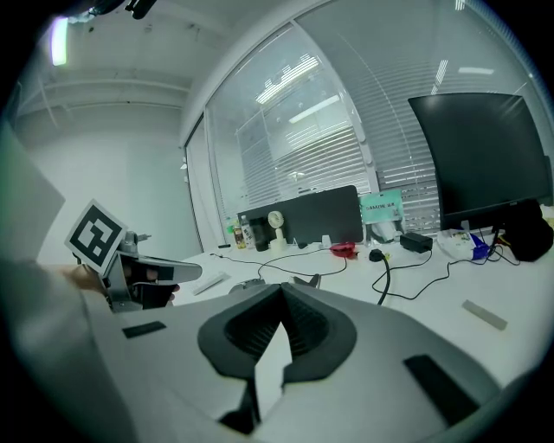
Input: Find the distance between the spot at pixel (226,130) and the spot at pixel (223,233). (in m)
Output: Approximately 0.978 m
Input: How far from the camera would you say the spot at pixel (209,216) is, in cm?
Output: Approximately 155.0 cm
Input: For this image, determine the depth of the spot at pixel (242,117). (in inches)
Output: Approximately 34.1 in
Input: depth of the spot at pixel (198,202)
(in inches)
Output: Approximately 67.4 in
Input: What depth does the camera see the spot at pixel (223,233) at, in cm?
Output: Approximately 123.0 cm
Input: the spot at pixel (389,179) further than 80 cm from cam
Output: No
